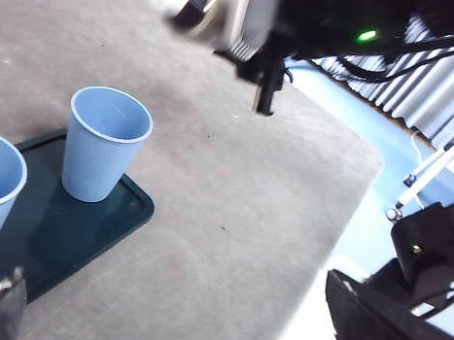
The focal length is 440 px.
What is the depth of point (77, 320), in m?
0.40
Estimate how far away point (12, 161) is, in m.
0.36
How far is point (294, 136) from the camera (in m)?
0.82
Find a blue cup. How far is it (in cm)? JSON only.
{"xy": [98, 150], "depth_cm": 42.8}
